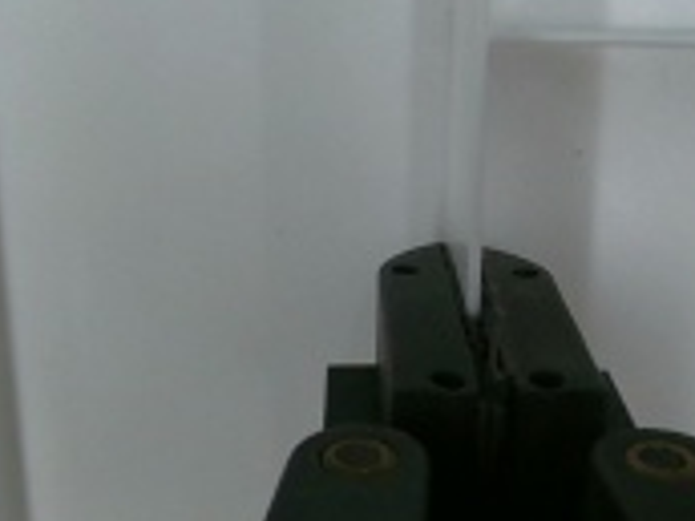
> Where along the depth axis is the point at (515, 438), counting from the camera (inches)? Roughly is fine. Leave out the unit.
3
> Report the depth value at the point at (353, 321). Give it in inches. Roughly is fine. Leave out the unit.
7
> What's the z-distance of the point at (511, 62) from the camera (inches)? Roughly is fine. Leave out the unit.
7
